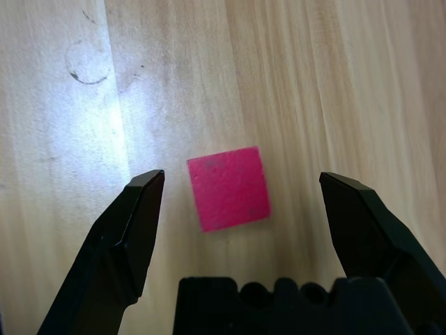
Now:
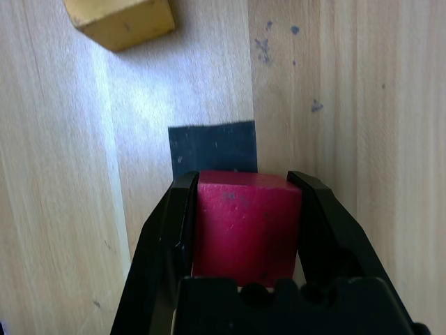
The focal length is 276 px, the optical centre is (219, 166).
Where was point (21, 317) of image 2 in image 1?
out of view
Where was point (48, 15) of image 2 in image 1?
out of view
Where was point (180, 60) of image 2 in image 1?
out of view
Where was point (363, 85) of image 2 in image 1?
out of view
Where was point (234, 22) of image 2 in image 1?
out of view
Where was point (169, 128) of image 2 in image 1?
out of view
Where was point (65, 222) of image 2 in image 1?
out of view
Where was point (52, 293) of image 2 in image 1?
[28, 67]
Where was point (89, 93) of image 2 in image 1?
out of view
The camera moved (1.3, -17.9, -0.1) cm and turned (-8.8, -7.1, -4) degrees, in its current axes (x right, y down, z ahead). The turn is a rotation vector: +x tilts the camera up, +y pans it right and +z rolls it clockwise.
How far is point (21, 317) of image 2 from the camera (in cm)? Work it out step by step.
In image 1: out of view, so can't triangulate
Depth: about 17.8 cm
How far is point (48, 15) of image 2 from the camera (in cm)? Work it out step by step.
In image 1: out of view, so can't triangulate
Depth: about 15.1 cm
